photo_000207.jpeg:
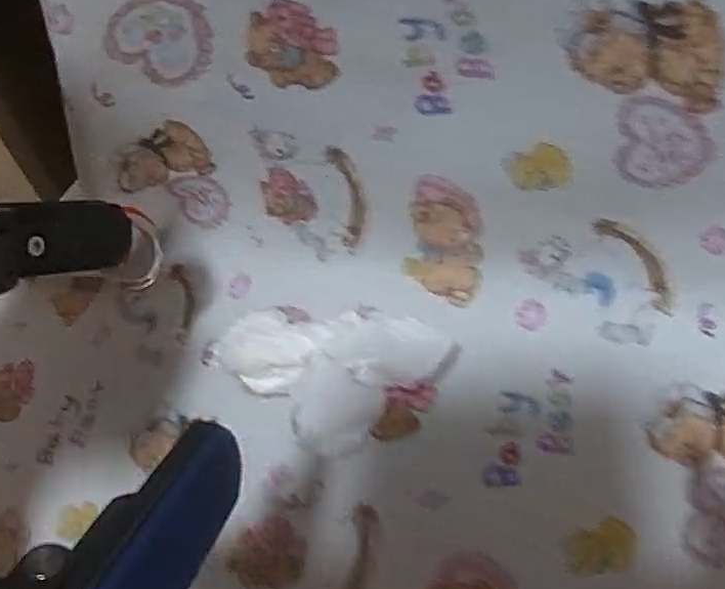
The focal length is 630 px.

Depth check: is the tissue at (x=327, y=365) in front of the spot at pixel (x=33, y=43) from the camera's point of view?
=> yes
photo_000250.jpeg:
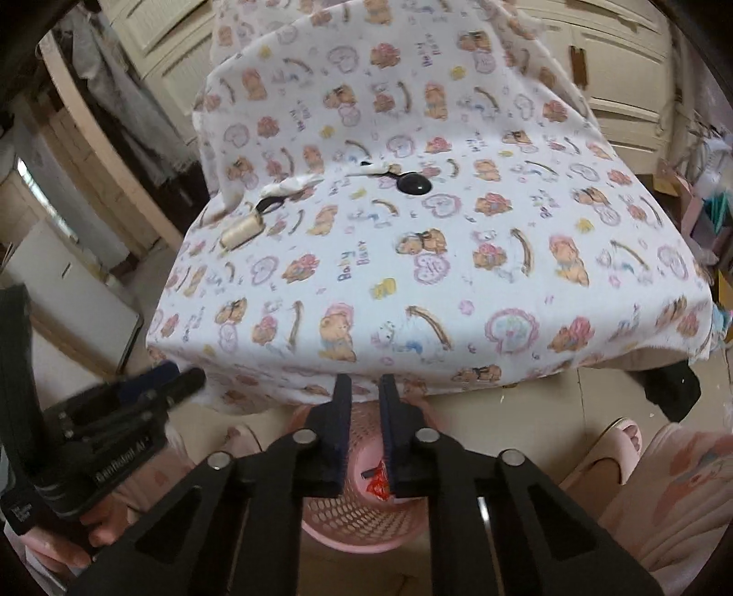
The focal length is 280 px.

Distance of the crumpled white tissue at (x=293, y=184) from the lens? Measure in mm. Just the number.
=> 294
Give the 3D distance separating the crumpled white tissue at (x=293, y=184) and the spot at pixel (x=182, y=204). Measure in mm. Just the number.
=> 735
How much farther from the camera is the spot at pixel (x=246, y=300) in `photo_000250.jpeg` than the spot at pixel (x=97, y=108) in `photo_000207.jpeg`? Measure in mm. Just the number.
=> 43
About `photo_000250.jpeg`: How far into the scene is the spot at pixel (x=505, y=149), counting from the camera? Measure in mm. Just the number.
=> 244
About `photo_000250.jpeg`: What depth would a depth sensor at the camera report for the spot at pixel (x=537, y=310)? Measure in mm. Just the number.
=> 141
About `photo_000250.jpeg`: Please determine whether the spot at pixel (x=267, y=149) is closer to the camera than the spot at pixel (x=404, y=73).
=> no
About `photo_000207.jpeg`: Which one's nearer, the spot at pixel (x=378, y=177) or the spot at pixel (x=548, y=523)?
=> spot at pixel (x=548, y=523)
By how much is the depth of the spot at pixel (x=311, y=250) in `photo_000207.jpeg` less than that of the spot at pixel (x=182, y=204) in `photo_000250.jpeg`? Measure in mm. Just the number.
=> 527
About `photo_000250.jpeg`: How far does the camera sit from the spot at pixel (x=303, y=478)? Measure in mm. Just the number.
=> 65
